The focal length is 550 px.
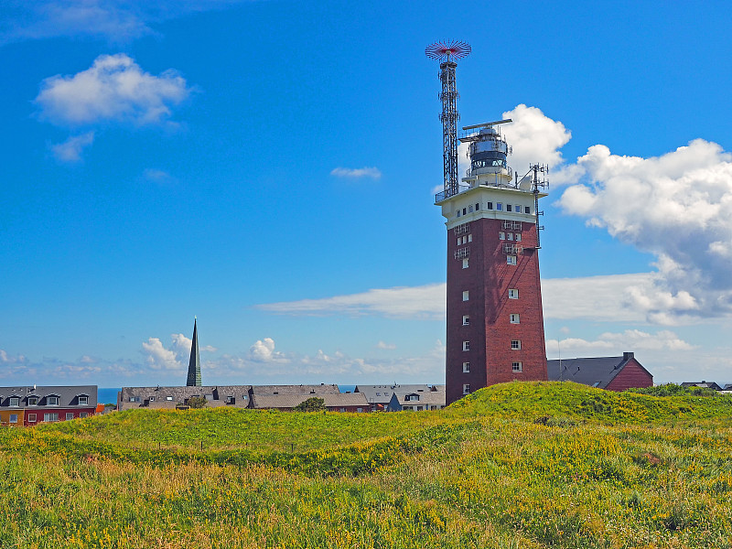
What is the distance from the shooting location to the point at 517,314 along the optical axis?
52.2 meters

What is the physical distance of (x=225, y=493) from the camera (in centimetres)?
1367

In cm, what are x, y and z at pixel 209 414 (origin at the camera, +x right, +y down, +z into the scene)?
(-1014, 902, 3547)

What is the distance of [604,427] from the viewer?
23828mm

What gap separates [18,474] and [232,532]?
896 centimetres

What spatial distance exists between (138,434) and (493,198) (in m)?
37.8

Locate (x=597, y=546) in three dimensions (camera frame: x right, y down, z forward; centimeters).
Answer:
(462, 544, 1097)

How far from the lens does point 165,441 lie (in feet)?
92.1

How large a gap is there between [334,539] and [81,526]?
529 centimetres

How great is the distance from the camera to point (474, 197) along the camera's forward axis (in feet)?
176

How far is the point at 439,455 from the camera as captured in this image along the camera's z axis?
1850cm

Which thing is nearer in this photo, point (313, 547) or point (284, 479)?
point (313, 547)

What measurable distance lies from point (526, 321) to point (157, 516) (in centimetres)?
4526

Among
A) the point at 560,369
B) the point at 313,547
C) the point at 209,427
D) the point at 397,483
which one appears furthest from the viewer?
the point at 560,369

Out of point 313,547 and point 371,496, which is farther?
point 371,496

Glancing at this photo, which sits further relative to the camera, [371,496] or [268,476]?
[268,476]

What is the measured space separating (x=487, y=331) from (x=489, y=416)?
843 inches

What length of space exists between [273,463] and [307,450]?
348cm

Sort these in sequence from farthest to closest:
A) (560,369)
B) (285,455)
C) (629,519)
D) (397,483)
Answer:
(560,369) > (285,455) > (397,483) > (629,519)

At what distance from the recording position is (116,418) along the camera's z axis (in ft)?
111

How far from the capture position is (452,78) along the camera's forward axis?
5872 cm

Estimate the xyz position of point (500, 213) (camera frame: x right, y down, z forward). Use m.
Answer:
(13.11, -5.91, 53.31)

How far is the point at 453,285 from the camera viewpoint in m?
54.9
